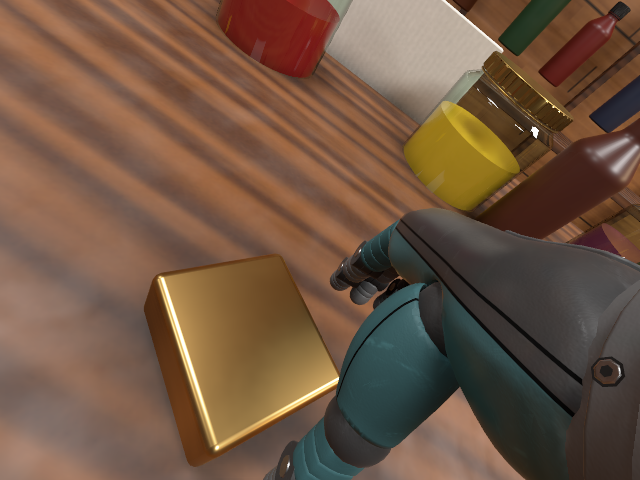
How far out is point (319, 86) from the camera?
50.8 cm

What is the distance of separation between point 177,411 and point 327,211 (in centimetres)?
22.1

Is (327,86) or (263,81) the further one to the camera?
(327,86)

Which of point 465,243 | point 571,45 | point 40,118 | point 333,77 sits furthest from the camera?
point 571,45

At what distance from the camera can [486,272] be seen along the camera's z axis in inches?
2.83

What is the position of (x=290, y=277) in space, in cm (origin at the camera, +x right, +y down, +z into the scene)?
(-1.9, 2.4, 20.7)

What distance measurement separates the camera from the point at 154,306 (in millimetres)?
168

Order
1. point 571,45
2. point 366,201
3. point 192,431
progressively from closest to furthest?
point 192,431 → point 366,201 → point 571,45

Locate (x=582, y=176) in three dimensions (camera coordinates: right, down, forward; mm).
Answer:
(311, -75, 391)

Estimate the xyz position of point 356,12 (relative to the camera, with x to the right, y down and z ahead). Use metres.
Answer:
(0.063, -0.390, 0.566)

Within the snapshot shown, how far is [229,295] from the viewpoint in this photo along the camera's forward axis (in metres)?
0.179

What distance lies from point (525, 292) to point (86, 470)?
0.183 metres

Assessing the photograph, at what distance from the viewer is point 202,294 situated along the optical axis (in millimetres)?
171

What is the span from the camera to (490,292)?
6.8cm

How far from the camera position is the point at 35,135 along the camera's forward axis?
22.1 centimetres

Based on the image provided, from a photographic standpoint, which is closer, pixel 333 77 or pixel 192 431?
pixel 192 431

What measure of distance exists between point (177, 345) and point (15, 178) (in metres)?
0.152

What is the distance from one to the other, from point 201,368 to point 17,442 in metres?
0.076

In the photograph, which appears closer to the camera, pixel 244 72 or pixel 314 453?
pixel 314 453

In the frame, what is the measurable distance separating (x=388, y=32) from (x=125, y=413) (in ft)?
2.099

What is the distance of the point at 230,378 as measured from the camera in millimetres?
154

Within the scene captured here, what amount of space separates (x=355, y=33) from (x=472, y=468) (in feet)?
2.088

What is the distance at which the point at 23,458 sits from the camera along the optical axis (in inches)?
5.29
